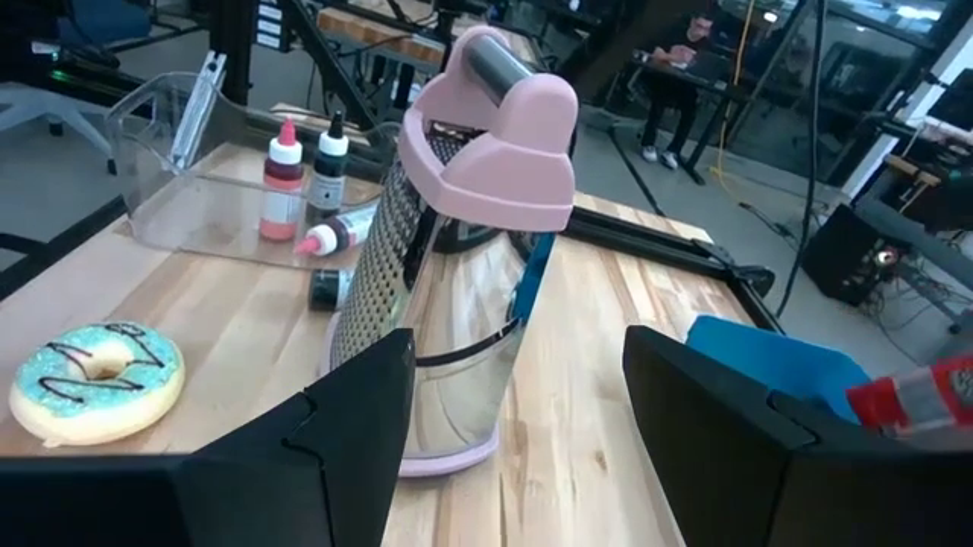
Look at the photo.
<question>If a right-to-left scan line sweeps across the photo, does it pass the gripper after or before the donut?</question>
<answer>before</answer>
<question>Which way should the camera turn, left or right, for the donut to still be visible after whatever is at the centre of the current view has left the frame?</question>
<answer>left</answer>
